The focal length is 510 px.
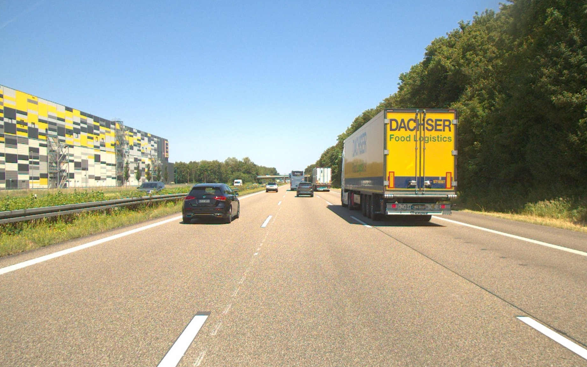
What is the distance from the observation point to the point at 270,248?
1198 centimetres

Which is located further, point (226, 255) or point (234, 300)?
point (226, 255)

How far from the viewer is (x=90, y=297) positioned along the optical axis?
6.87 m

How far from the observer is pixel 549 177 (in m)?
26.8

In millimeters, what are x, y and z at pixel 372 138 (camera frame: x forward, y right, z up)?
(20705, 3204, 1741)

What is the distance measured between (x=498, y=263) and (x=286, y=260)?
13.4ft

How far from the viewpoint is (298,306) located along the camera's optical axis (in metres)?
6.40

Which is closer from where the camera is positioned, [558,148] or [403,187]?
[403,187]

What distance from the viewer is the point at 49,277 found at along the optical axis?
825 centimetres

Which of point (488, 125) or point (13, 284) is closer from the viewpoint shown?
point (13, 284)

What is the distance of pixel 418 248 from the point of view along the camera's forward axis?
1189 cm

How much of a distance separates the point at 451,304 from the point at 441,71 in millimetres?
49122

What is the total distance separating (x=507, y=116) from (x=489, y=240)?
76.0ft

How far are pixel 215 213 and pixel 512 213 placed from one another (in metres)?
15.7

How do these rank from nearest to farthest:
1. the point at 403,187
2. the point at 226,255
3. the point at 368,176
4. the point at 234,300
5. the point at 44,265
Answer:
1. the point at 234,300
2. the point at 44,265
3. the point at 226,255
4. the point at 403,187
5. the point at 368,176

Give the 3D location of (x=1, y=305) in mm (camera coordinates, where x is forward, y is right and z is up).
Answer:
(6477, -3657, -1460)

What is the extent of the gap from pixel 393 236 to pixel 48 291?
32.2ft

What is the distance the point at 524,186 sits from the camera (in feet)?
102

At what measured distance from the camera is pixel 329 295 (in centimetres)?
708

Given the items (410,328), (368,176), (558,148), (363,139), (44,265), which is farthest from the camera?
(558,148)

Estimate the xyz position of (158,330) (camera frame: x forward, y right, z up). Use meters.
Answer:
(5.46, -1.43, -1.48)

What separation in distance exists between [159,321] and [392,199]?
12.7 meters

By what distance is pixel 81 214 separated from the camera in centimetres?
1900
